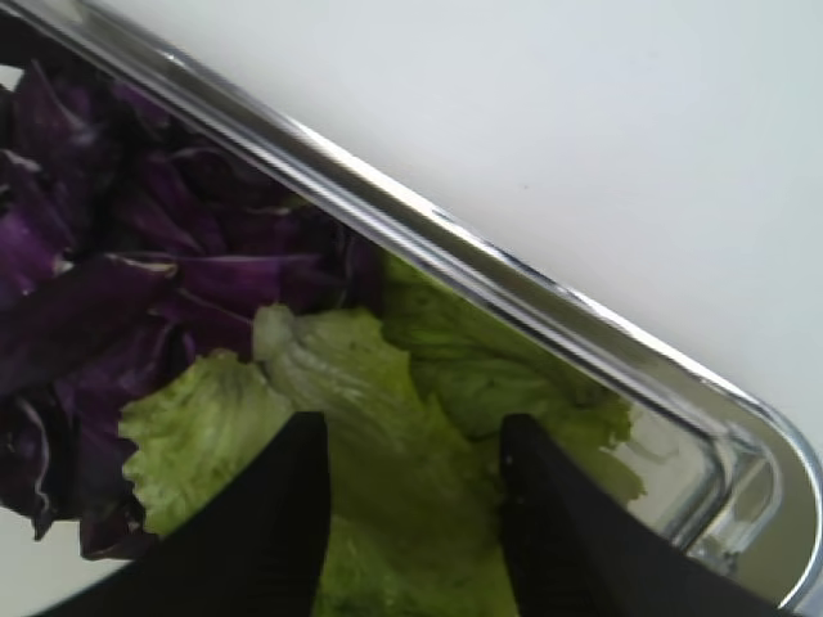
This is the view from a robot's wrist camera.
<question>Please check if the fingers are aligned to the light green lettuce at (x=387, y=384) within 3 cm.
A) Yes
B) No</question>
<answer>A</answer>
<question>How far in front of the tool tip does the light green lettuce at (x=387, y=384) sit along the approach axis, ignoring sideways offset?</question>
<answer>0.009 m.</answer>
